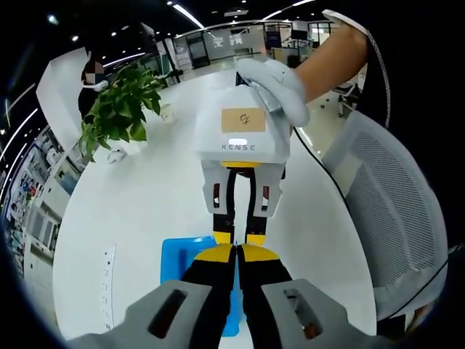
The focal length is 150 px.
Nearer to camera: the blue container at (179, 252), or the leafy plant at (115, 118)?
the blue container
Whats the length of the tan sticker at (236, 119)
about 2.5 cm
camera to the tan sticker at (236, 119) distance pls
about 8.4 cm
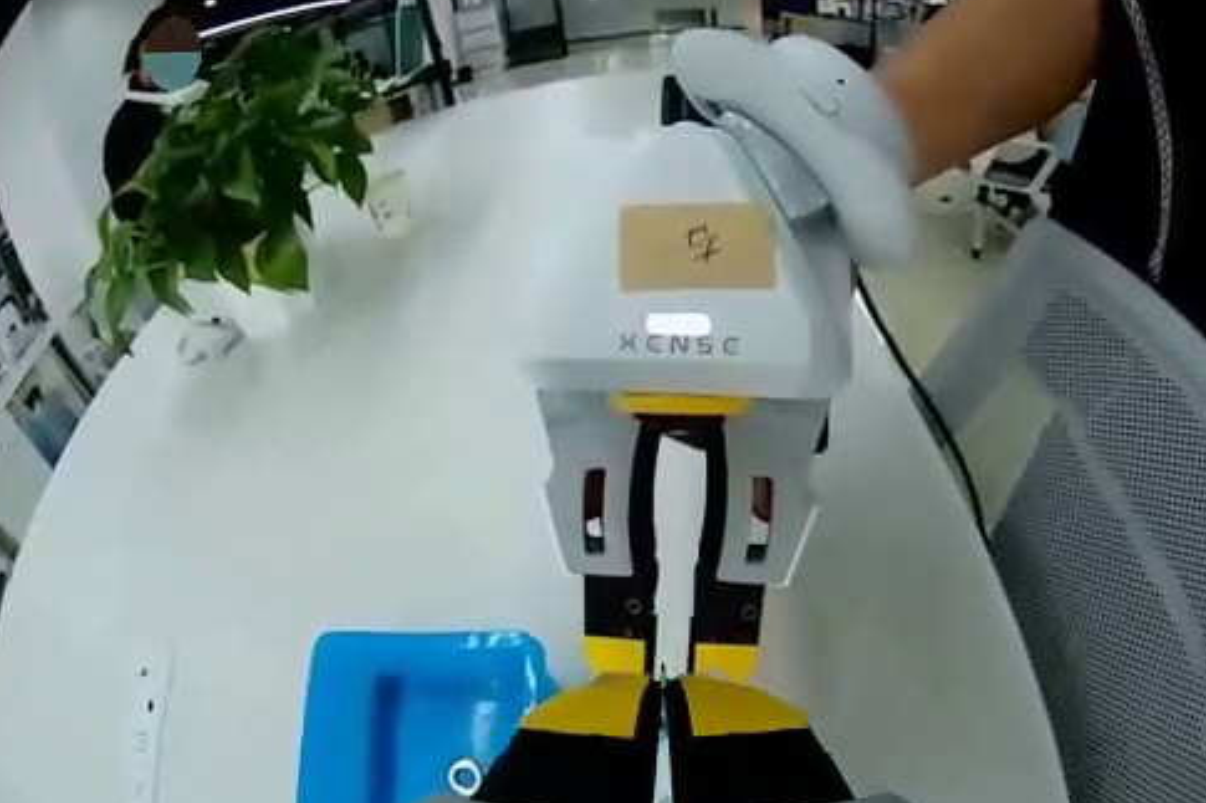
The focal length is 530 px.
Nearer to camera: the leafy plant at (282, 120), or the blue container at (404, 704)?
the blue container
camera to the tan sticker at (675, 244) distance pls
about 8.0 cm
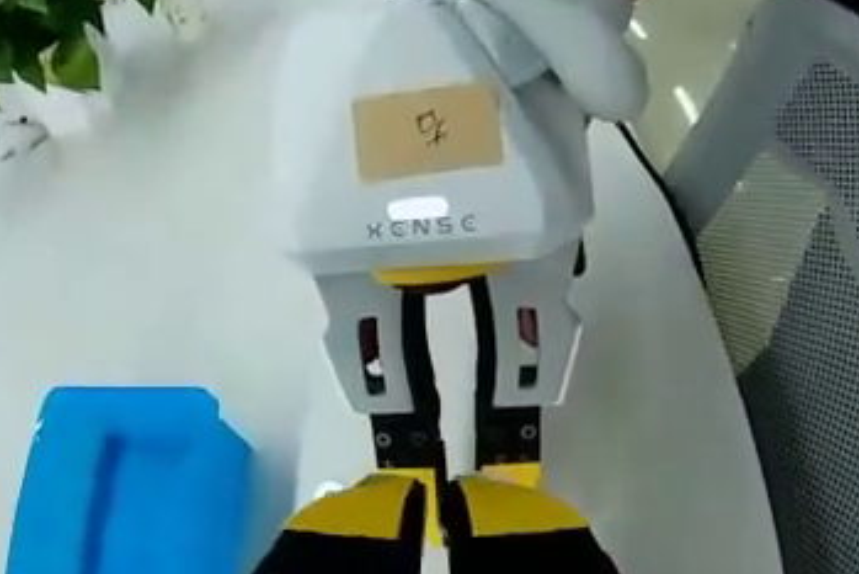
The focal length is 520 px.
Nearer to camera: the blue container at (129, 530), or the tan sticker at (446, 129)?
the tan sticker
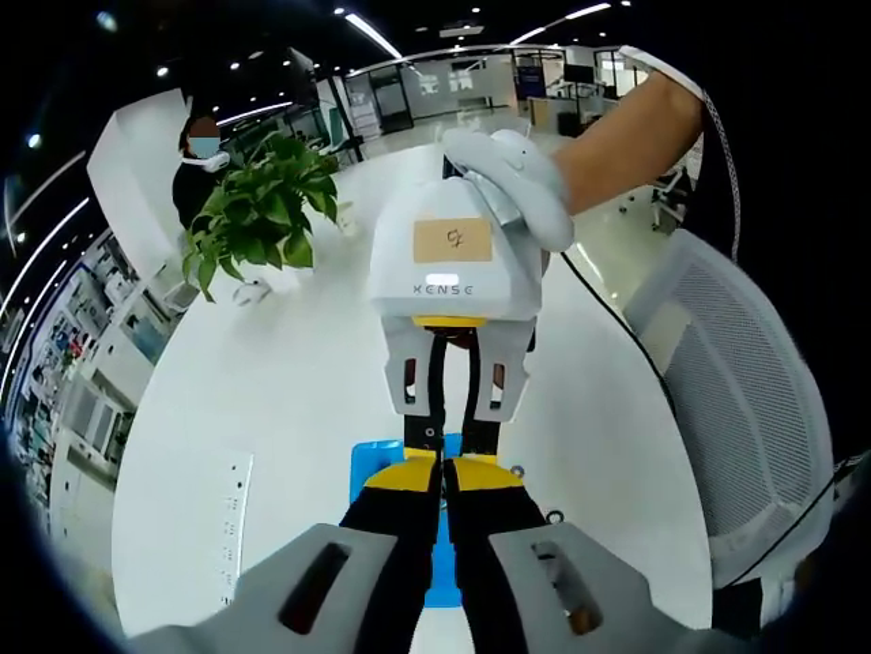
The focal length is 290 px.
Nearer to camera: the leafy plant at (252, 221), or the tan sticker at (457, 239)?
the tan sticker
